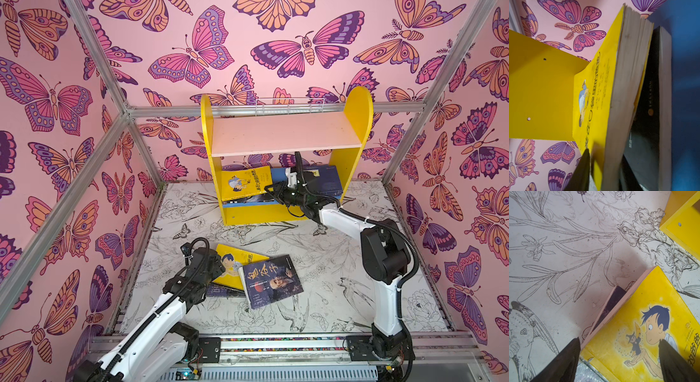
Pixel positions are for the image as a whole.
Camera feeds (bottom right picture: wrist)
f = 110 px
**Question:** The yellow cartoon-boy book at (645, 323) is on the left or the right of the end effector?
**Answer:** right

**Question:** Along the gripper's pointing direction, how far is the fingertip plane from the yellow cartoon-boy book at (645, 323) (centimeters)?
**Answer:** 4.7cm

